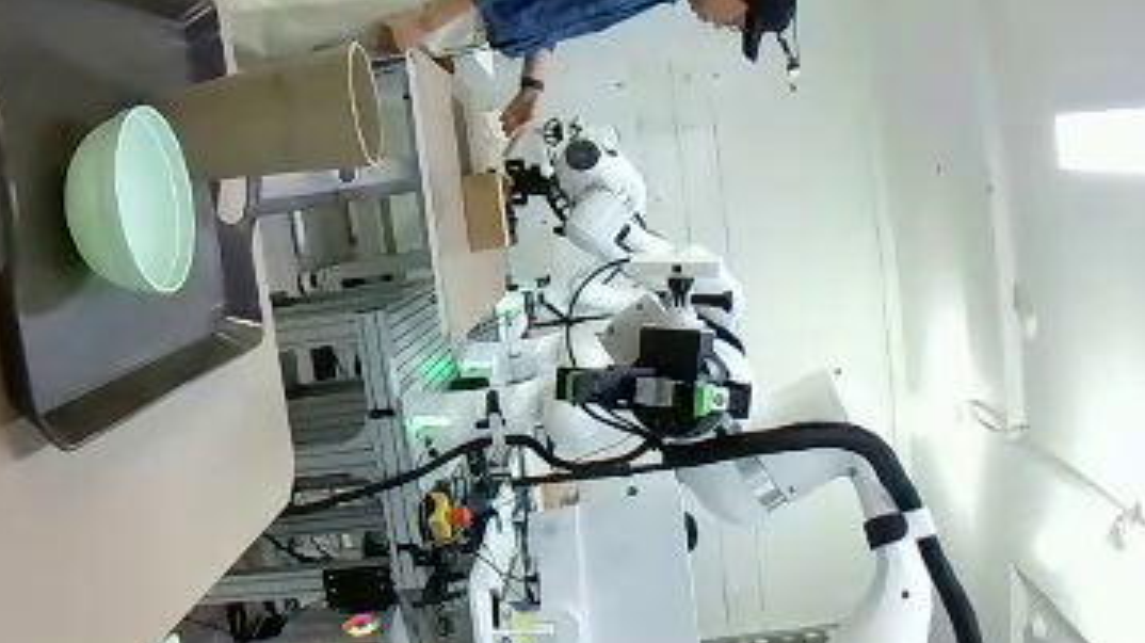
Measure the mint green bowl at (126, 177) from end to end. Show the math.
Actual size: about 10.5 cm
Endpoints: (129, 110), (129, 289)
Size in the image = 289 - 110 = 179 px
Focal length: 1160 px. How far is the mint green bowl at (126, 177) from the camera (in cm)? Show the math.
Depth = focal length * actual size / size in the image = 1160 * 10.5 / 179 = 68.0 cm
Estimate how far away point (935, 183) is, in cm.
479.9
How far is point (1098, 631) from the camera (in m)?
3.293
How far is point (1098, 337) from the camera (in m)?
3.235
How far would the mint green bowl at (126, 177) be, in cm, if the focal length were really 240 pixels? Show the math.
Depth = focal length * actual size / size in the image = 240 * 10.5 / 179 = 14.1 cm
